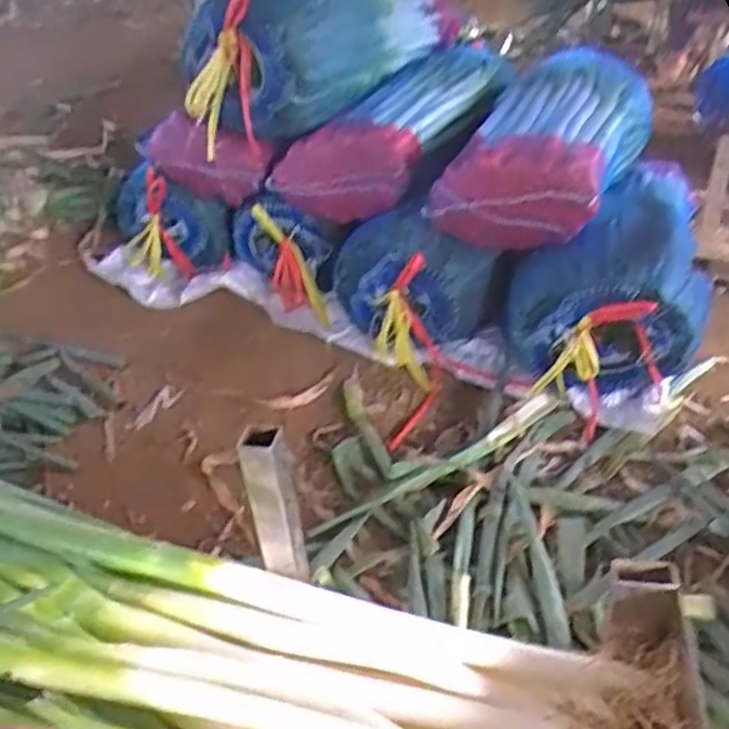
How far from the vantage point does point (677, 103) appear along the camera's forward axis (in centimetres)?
242.7

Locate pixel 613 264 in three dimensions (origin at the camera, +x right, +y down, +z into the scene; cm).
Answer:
(38.9, -15.6, 115.2)

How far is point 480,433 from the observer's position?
115.3cm

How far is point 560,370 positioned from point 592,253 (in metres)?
0.19

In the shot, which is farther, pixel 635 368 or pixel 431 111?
pixel 431 111

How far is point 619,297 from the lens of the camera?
3.719ft

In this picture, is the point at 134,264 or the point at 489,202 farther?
the point at 134,264

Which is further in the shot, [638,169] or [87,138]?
[87,138]

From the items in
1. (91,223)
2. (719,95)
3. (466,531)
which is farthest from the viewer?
(719,95)

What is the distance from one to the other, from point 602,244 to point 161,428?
0.79m

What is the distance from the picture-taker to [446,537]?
0.99 metres

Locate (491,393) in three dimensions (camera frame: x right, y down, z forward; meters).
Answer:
(0.214, 0.048, 1.241)

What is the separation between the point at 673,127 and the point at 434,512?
1.84 meters

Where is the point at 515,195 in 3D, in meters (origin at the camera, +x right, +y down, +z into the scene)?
(0.235, -0.264, 1.149)

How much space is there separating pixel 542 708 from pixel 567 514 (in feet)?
1.71

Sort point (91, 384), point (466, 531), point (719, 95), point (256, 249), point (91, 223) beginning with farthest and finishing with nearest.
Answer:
point (719, 95)
point (91, 223)
point (256, 249)
point (91, 384)
point (466, 531)

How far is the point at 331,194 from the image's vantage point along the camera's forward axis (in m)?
1.40

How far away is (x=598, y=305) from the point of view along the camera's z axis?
1159 mm

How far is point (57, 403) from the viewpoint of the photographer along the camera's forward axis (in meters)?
1.24

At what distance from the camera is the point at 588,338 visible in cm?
118.0

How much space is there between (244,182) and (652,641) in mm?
1207

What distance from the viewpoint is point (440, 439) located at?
117.9cm

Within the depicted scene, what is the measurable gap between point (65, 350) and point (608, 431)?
1009 mm
